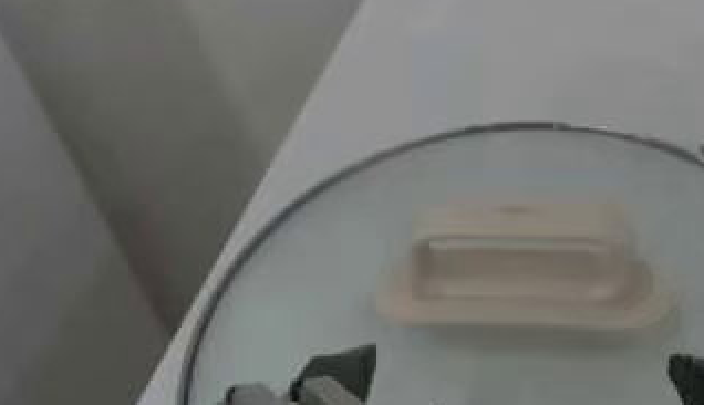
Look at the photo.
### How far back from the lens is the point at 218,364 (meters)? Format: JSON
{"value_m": 0.326}

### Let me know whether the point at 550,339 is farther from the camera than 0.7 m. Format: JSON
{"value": false}

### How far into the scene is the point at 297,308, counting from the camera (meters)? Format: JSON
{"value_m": 0.340}

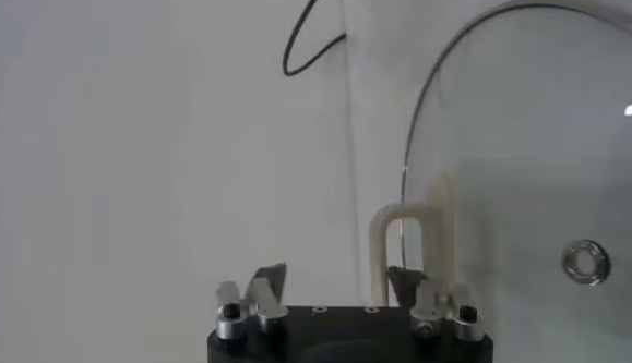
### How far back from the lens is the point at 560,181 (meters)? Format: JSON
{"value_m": 0.151}

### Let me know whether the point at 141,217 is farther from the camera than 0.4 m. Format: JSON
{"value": true}

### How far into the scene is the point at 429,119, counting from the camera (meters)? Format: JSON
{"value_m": 0.280}

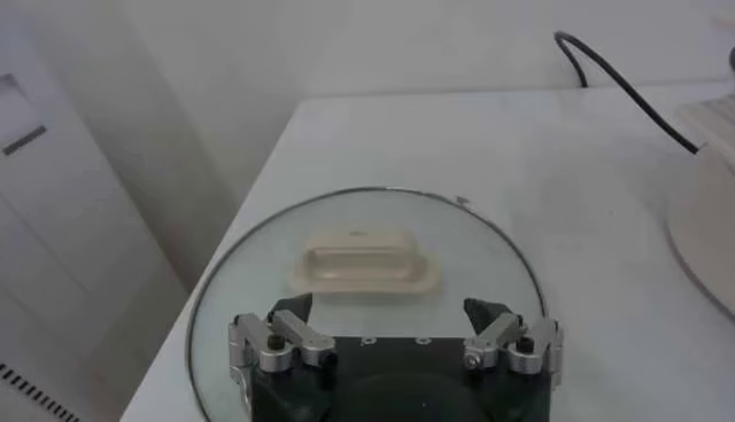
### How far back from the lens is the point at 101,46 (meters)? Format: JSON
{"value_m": 0.593}

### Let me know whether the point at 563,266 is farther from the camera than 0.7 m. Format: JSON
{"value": false}

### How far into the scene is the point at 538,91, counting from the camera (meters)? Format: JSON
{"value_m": 0.581}

